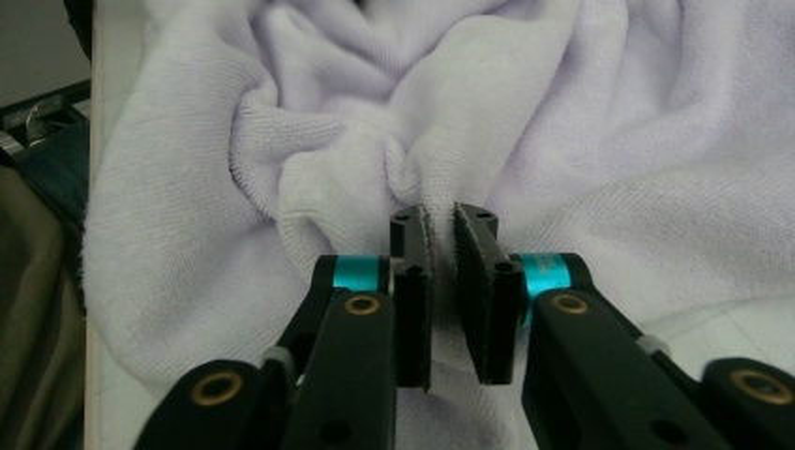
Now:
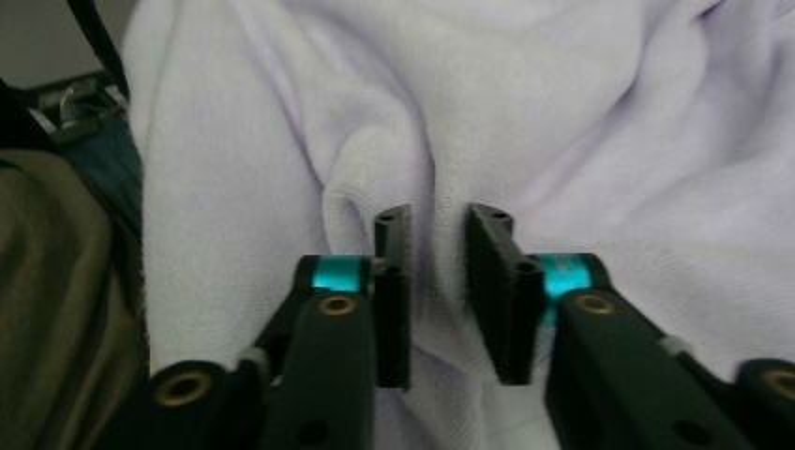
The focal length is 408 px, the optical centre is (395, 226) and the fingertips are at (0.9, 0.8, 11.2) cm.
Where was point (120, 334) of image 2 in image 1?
[75, 338]
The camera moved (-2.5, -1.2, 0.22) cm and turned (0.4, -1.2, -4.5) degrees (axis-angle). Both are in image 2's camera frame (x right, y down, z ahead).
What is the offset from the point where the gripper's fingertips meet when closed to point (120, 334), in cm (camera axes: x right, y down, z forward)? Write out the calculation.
Match in image 1: (75, 338)
Lens distortion: small
With the camera's turn undone = (75, 338) rotated by (-0.4, 1.2, 4.5) degrees = (80, 314)
Parallax in x = 80 - 120 = -40 px
Pixels from centre = 80 - 395 = -315 px
Depth = (focal length · move right - pixels from centre · move ahead) / parallax = (408 · (-2.5) - (-315) · 0.22) / (-40) = (-1020 - (-69.3)) / (-40) = -950.7 / (-40) = 23.8 cm
Right of the camera ≈ -16.2 cm
Down from the camera ≈ 6.4 cm
Offset = (right, down, depth) - fingertips = (-16.2, 6.4, 23.8) - (0.9, 0.8, 11.2) = (-17.1, 5.6, 12.6) cm
Between the fingers? no
